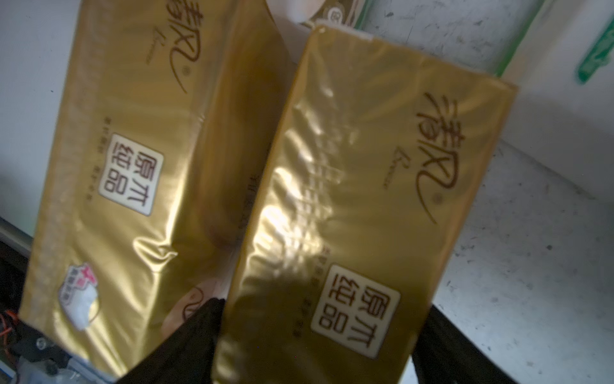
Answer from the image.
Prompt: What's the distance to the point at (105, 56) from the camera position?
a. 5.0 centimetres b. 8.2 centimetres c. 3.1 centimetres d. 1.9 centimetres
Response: b

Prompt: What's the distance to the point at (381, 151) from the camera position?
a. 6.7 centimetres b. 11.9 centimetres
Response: a

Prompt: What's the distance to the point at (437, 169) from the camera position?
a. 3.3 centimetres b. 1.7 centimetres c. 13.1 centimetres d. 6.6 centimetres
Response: d

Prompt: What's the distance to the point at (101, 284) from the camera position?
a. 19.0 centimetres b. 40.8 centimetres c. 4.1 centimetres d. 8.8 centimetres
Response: d

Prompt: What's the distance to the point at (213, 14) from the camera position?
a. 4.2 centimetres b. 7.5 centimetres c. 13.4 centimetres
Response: b

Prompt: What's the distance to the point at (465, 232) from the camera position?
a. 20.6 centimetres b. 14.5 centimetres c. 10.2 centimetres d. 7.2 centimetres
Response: b

